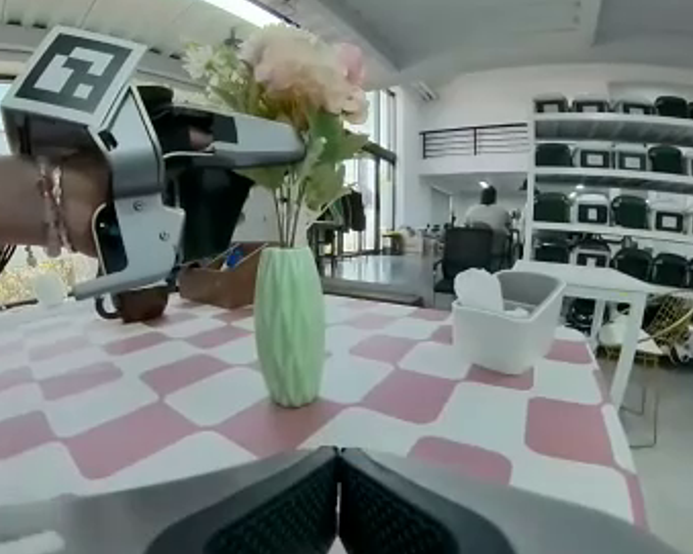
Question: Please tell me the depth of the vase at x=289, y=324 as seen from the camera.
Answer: Estimated at 21.3 centimetres.

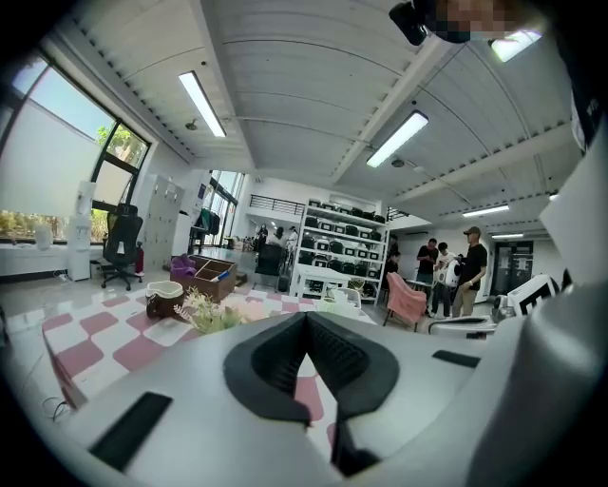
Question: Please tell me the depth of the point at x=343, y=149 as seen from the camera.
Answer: Estimated at 228.6 centimetres.

